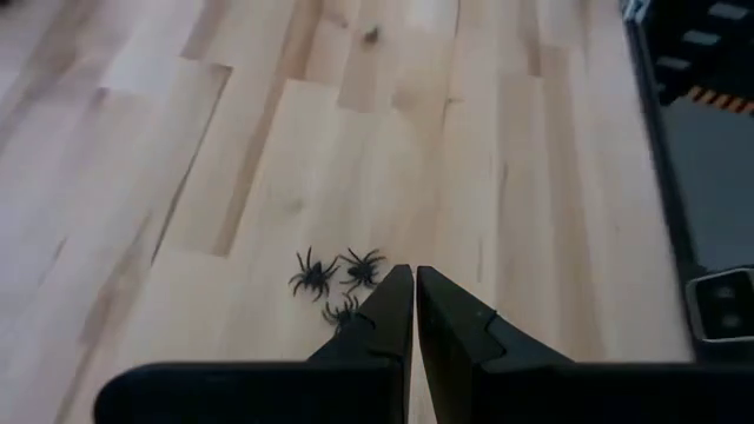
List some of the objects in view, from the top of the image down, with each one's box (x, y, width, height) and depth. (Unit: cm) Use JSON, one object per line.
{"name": "black plastic spider", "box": [363, 26, 18, 19], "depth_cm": 34.0}
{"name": "black plastic spider", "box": [289, 247, 50, 55], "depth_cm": 24.5}
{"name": "black plastic spider", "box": [339, 249, 47, 44], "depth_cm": 25.1}
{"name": "black plastic spider", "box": [322, 293, 37, 41], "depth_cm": 23.7}

